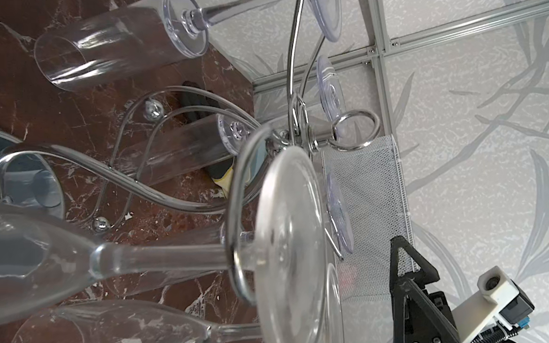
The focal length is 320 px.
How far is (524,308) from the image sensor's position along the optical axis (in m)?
0.29

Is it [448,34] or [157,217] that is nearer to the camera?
[157,217]

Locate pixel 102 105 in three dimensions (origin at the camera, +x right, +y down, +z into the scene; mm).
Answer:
(-232, -84, 481)

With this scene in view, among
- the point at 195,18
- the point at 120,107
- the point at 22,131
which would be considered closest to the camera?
the point at 195,18

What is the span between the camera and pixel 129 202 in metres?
0.47

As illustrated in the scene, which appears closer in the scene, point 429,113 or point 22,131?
point 22,131

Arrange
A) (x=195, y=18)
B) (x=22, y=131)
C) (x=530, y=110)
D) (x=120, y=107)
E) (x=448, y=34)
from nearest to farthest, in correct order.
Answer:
(x=195, y=18) → (x=22, y=131) → (x=120, y=107) → (x=530, y=110) → (x=448, y=34)

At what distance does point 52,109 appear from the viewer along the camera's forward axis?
1.377 ft

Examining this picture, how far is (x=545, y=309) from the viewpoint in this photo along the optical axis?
0.60m

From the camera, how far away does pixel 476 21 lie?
752 millimetres

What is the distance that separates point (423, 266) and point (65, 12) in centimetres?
55.3

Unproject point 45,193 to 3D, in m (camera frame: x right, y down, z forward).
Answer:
(-0.237, 0.023, 0.375)

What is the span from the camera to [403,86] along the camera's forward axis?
0.83 metres

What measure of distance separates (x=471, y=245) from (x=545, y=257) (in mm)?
152

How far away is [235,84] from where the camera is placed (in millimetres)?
843

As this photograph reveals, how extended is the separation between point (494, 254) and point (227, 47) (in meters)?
0.81

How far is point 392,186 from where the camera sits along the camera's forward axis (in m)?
0.74

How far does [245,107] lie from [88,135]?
0.47 m

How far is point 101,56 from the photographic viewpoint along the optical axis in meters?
0.27

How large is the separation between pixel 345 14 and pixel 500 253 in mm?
641

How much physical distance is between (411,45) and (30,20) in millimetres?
780

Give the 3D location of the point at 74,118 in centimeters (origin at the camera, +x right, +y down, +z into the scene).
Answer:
(-24.4, -6.1, 44.1)

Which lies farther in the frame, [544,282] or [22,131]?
[544,282]
